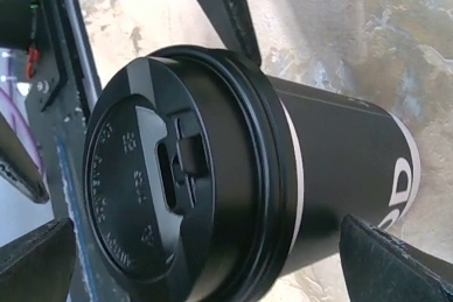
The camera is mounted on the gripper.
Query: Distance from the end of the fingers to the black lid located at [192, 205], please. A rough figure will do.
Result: 3 centimeters
